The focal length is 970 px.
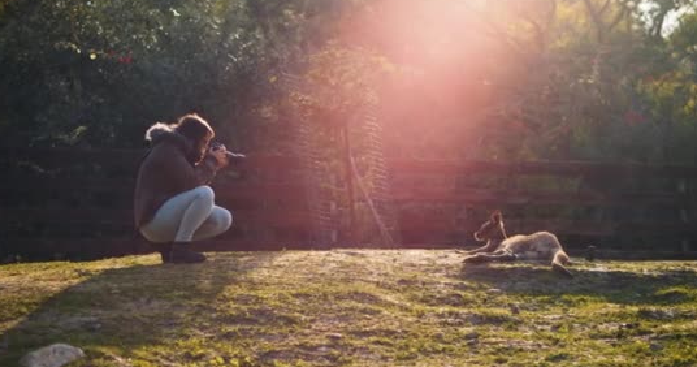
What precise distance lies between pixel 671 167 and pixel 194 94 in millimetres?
7707

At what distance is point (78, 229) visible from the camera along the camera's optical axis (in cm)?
1518

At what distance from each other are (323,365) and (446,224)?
8.63 meters

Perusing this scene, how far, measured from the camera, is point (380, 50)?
1017 inches

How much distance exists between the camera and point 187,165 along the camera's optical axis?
907cm

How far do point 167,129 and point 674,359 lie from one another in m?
5.03

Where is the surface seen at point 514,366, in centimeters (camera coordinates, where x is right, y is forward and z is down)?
(111, 642, 122)

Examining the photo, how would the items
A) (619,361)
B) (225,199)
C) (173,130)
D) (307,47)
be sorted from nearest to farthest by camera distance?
(619,361), (173,130), (225,199), (307,47)

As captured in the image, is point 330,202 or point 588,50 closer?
point 330,202

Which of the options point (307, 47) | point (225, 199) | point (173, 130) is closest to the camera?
point (173, 130)

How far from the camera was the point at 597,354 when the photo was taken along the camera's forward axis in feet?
21.9

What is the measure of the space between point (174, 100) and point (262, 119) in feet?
5.10

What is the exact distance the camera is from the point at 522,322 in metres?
7.58

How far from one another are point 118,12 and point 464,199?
20.5ft

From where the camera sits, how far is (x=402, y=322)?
7.36 m

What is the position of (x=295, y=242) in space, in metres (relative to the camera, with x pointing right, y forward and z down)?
(-0.78, 14.39, 0.88)

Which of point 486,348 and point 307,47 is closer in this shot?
point 486,348

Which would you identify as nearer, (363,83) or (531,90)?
(363,83)

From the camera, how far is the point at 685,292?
8.74m

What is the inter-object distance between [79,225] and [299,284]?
7861 mm

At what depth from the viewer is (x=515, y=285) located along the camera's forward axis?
8.90 m

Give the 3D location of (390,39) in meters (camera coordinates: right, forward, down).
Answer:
(1.14, 26.13, -3.89)

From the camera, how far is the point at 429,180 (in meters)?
17.4
